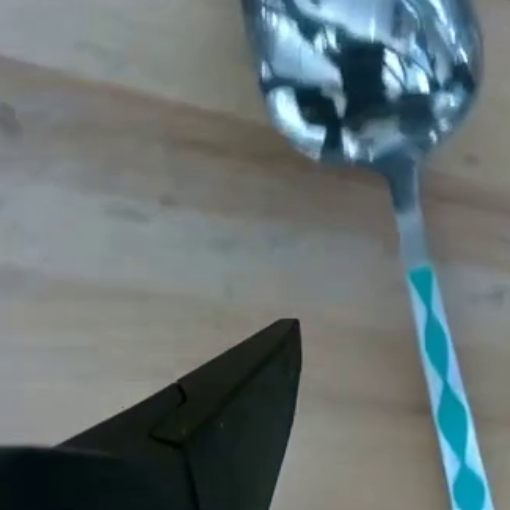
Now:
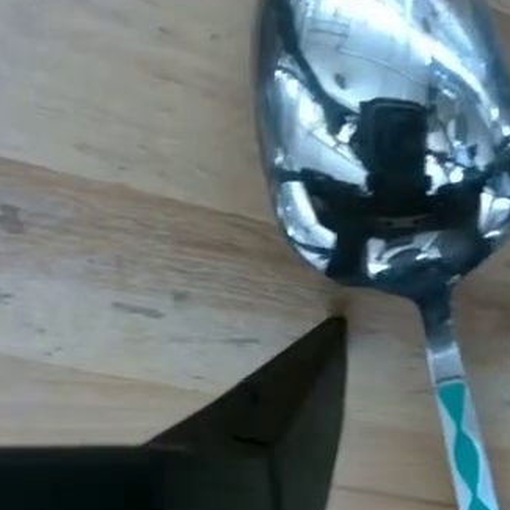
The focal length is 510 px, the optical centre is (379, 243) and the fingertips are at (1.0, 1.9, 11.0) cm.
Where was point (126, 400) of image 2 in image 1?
[113, 310]
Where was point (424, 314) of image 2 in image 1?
[393, 188]
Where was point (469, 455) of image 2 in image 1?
[441, 342]
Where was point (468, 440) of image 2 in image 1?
[437, 325]
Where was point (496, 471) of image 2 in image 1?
[465, 368]
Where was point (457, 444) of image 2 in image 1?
[427, 331]
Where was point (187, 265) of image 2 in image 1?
[175, 167]
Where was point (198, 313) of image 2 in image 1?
[184, 216]
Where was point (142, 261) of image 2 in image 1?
[131, 163]
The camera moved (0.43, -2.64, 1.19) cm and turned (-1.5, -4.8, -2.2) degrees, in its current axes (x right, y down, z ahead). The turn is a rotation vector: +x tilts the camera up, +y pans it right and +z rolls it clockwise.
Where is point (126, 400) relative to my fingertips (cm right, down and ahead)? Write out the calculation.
Same point in image 1: (113, 310)
Lens distortion: small
With the camera's turn undone = (113, 310) rotated by (1.5, 4.8, 2.2) degrees = (164, 285)
Disparity in y = 285 − 400 = -115 px
Pixels from centre = 285 − 243 = 42 px
Depth = (focal length × move down − pixels from centre × move ahead) / disparity = (510 × (-2.64) − 42 × 1.19) / (-115) = (-1346.4 − 49.98) / (-115) = -1396.38 / (-115) = 12.1 cm
Right of the camera = (x − centre x) × depth / focal length = (126 − 379) × 12.1 / 510 = -6.0 cm
Down from the camera = (y − centre y) × depth / focal length = (400 − 243) × 12.1 / 510 = 3.7 cm
From the fingertips = (right, down, depth) − fingertips = (-6.0, 3.7, 12.1) − (1.0, 1.9, 11.0) = (-7.0, 1.8, 1.1) cm
Would closing now pinch that exact spot? no
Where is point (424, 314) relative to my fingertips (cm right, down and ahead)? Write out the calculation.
Same point in image 1: (393, 188)
Lens distortion: small
With the camera's turn undone = (393, 188) rotated by (1.5, 4.8, 2.2) degrees = (438, 175)
Disparity in y = 175 − 314 = -139 px
Pixels from centre = 175 − 243 = -68 px
Depth = (focal length × move down − pixels from centre × move ahead) / disparity = (510 × (-2.64) − (-68) × 1.19) / (-139) = (-1346.4 − (-80.92)) / (-139) = -1265.48 / (-139) = 9.1 cm
Right of the camera = (x − centre x) × depth / focal length = (424 − 379) × 9.1 / 510 = 0.8 cm
Down from the camera = (y − centre y) × depth / focal length = (314 − 243) × 9.1 / 510 = 1.3 cm
From the fingertips = (right, down, depth) − fingertips = (0.8, 1.3, 9.1) − (1.0, 1.9, 11.0) = (-0.2, -0.6, -1.9) cm
Would closing now pinch that exact spot? maybe
